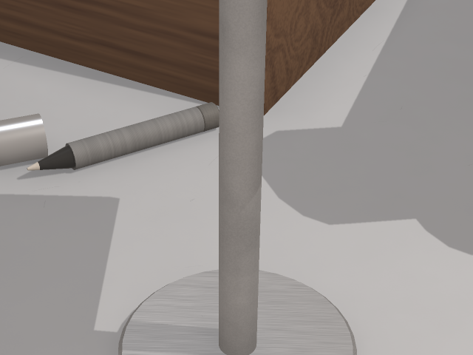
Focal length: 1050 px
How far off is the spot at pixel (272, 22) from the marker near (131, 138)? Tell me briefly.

Just about 4.4 in.

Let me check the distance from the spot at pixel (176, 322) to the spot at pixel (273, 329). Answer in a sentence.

My estimate is 1.9 in.

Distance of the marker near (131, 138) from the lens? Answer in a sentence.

The marker near (131, 138) sits about 24.8 in away.

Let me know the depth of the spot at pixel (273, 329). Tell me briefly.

19.9 in, roughly.

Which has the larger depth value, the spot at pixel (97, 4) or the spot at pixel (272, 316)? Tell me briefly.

Probably the spot at pixel (97, 4).

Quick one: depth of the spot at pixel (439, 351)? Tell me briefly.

Maybe 20.0 in.

